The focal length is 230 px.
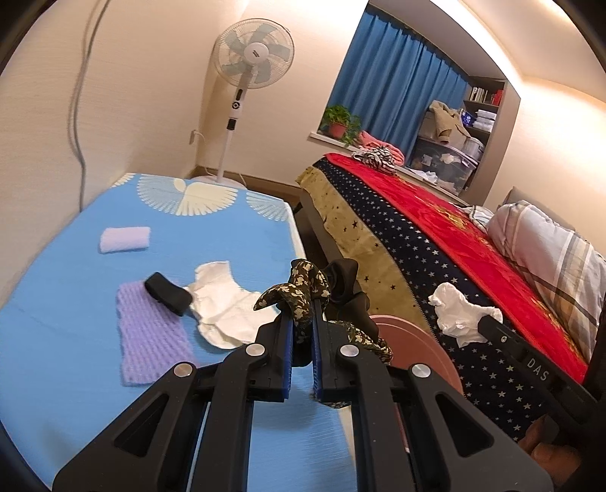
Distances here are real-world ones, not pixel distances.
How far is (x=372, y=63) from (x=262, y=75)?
1494 mm

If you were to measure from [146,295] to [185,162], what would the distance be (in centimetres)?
120.2

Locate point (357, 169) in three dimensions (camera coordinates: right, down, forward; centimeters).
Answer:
(21.6, -30.9, 87.8)

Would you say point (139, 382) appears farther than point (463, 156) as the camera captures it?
No

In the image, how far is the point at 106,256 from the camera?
26.4 cm

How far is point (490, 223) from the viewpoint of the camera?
84.4 centimetres

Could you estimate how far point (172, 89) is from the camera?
59.4 cm

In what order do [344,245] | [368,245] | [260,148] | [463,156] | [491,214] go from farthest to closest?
[463,156] > [260,148] > [491,214] > [344,245] > [368,245]

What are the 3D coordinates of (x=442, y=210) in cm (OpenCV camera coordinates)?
(56.5, -14.7, 81.5)

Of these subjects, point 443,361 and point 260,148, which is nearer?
point 443,361

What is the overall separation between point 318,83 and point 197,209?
1.396 meters

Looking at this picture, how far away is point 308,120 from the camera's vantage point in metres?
1.475

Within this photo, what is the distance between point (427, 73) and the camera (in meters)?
1.831

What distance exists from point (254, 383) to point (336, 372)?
28mm

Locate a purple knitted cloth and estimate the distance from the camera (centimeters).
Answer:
(151, 336), 20.0 centimeters

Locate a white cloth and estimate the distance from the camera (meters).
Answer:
[224,307], 0.281 meters

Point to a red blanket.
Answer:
(473, 246)

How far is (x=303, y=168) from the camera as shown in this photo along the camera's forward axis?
168.3 centimetres

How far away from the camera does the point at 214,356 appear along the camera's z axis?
0.221 meters

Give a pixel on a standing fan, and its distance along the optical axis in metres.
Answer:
(249,56), 0.880 metres

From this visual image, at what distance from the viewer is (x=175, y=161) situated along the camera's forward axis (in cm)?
96.4

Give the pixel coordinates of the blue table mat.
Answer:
(76,322)

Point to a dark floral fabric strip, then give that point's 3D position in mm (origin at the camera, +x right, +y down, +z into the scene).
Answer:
[303,280], at (0, 17, 119)
